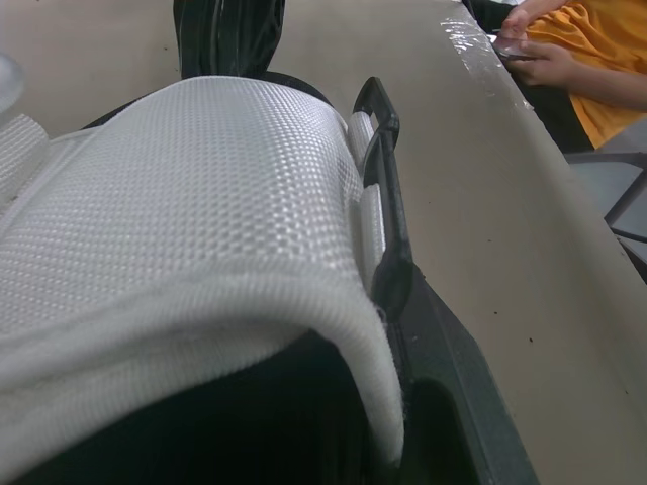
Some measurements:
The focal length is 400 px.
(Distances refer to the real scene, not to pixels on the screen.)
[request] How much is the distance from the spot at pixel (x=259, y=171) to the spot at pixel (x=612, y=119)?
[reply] Straight line: 0.991 m.
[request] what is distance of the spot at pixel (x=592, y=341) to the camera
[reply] The spot at pixel (x=592, y=341) sits about 0.131 m away.
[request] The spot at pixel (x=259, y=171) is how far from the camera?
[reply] Close to 0.063 m.
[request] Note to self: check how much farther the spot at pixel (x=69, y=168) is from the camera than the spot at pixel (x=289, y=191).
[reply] 0.023 m behind.
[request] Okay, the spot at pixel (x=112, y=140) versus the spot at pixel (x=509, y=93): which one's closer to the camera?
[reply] I'd say the spot at pixel (x=112, y=140).
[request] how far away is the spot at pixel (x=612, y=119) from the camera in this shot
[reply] About 0.818 m.
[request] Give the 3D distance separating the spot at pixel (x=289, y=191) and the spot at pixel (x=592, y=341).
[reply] Roughly 0.124 m.
